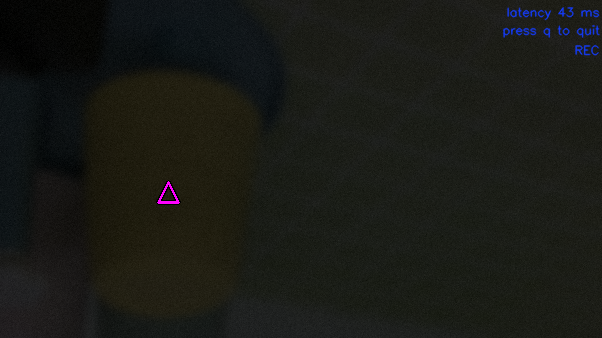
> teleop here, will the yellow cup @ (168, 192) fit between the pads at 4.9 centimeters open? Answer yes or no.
no
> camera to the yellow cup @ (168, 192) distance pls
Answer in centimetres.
32.5 centimeters
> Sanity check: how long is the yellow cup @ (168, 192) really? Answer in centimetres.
10.2 centimeters
